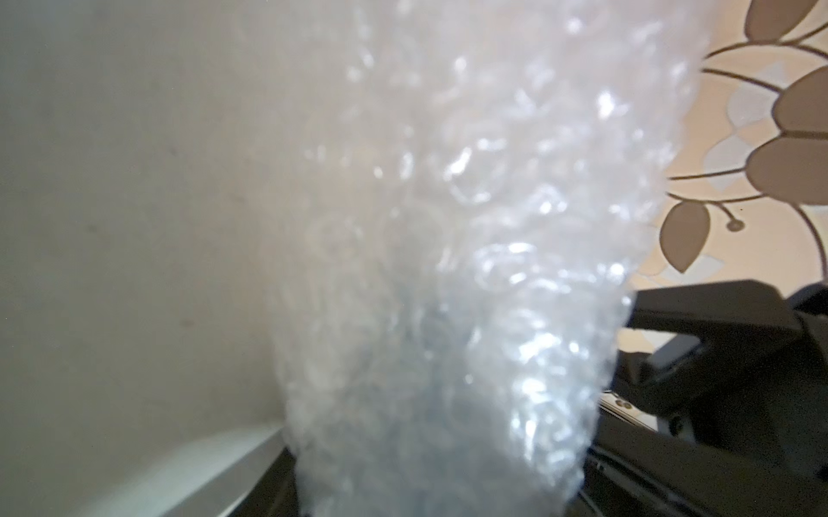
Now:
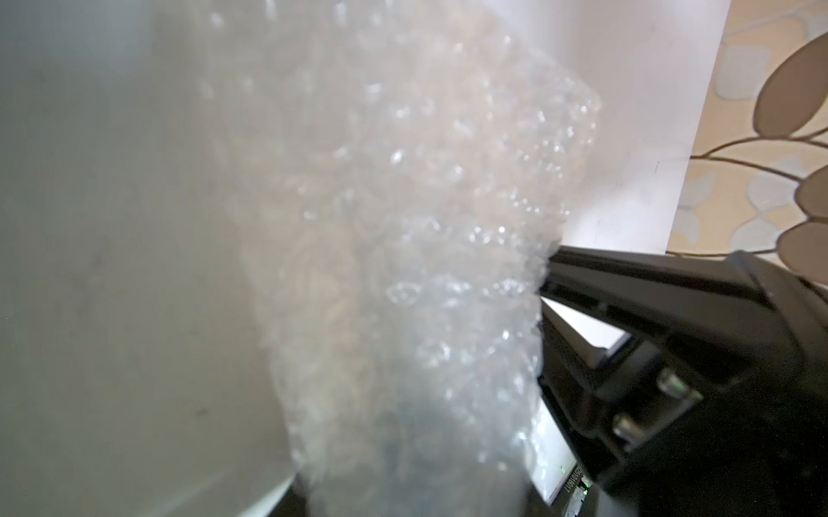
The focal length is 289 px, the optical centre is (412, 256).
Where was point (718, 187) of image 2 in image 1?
[703, 103]
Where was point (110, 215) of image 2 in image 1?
out of view
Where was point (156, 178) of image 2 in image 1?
out of view
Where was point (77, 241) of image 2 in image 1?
out of view
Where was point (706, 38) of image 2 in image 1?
out of view
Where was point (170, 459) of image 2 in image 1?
out of view
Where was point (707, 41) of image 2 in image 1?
out of view
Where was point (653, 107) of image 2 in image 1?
out of view
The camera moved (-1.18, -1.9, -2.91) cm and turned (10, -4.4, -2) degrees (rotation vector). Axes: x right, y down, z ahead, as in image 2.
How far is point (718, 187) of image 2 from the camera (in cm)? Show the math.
In image 1: (703, 103)
Lens distortion: small, but non-square pixels can throw off triangulation
Estimated depth ≈ 41.6 cm
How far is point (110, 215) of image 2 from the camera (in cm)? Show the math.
In image 1: out of view, so can't triangulate
Estimated depth ≈ 4.9 cm
